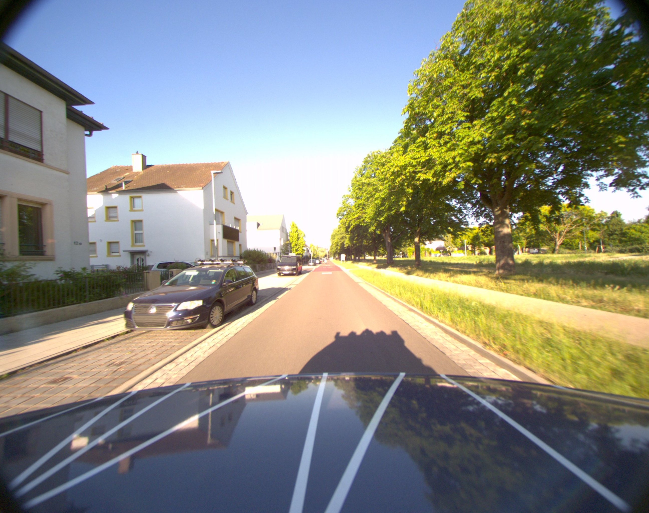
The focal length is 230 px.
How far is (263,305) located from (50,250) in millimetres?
7037

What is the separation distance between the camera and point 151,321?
443 centimetres

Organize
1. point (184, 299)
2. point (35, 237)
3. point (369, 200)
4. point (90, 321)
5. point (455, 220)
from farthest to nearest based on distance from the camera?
point (369, 200) → point (455, 220) → point (35, 237) → point (90, 321) → point (184, 299)

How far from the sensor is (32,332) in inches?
213

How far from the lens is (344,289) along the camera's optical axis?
10154 millimetres

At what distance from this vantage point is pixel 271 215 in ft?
168

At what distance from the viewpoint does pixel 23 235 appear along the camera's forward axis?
765 cm

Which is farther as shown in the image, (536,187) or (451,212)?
(451,212)

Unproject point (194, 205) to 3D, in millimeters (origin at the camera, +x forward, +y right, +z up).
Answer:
(19221, -11054, 4549)

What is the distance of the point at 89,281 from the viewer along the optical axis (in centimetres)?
688

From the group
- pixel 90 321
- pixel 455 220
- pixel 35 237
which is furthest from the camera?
pixel 455 220

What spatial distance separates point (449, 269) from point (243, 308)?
12089mm

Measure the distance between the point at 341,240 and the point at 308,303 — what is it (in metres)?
53.1

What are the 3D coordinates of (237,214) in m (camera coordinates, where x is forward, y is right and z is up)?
(25.47, -9.85, 4.98)

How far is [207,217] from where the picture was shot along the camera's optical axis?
62.9 ft

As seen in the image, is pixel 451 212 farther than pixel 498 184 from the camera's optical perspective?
Yes

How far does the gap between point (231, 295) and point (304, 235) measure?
51.2m

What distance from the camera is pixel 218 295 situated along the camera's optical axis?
18.5 ft

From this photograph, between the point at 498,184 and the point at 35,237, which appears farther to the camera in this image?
the point at 498,184

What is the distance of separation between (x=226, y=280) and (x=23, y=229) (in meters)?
7.40

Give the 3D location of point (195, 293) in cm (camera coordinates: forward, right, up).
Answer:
(545, -312, -82)

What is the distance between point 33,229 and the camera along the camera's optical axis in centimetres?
766

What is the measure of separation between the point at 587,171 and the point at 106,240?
31309mm
